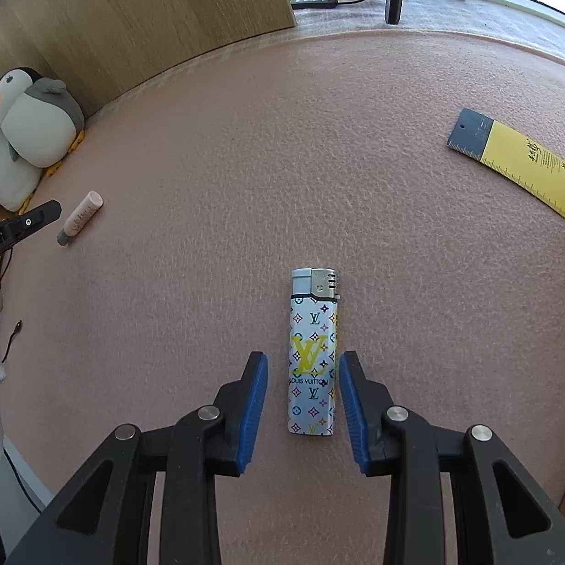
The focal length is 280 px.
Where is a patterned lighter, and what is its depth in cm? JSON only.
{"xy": [314, 354], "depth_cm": 12.3}
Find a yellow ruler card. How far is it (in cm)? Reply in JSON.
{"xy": [516, 162], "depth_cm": 12.6}
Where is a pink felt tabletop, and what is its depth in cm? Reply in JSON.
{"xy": [347, 153], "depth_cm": 15.7}
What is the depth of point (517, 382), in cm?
10.4
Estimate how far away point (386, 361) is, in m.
0.126
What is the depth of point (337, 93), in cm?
17.2
